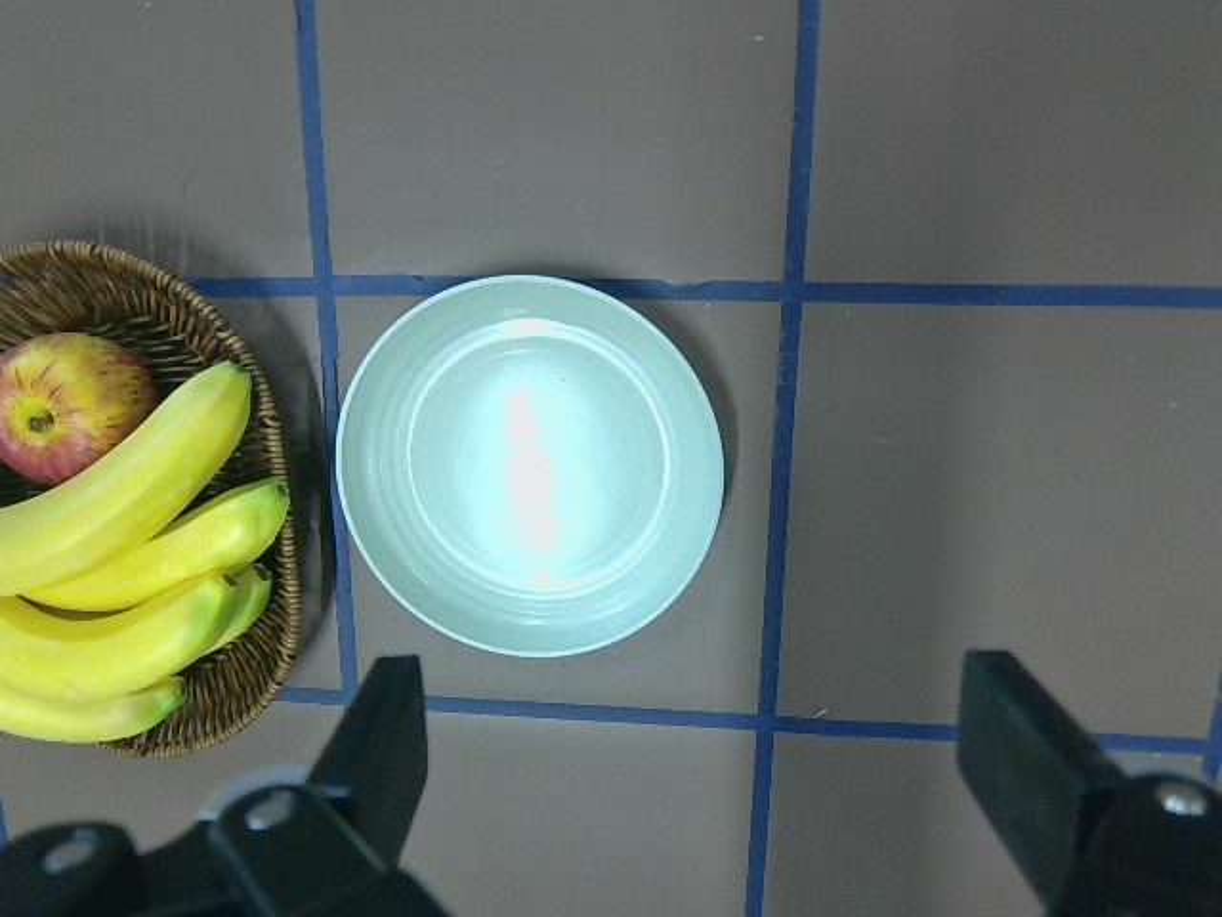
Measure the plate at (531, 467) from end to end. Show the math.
Real span ≈ 19.6 cm
Endpoints: (337, 466), (722, 466)
Span in pixels = 722 − 337 = 385 px
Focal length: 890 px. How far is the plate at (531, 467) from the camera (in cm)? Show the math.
Distance = focal length × real span / span in pixels = 890 × 19.6 / 385 = 45.3 cm
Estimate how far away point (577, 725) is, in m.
0.509
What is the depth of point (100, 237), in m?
0.467
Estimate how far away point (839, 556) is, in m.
0.470
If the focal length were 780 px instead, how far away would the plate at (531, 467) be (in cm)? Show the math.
Distance = focal length × real span / span in pixels = 780 × 19.6 / 385 = 39.7 cm
